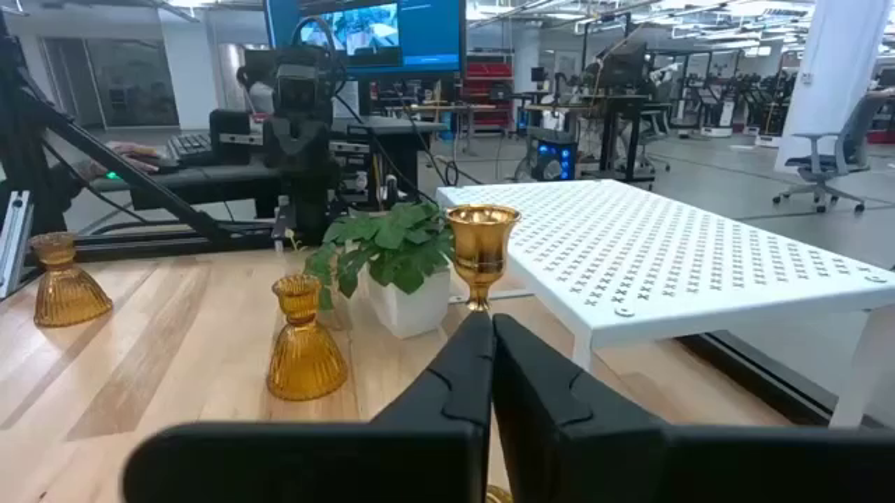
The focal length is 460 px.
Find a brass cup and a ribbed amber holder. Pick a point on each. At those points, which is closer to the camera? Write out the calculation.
Brass cup: pixel (480, 229), depth ≈ 18.3 cm
Ribbed amber holder: pixel (309, 370), depth ≈ 38.1 cm
Comparison: 18.3 < 38.1
Closer: brass cup
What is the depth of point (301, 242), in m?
0.720
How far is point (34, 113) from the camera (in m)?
0.586
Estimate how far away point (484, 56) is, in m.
4.596
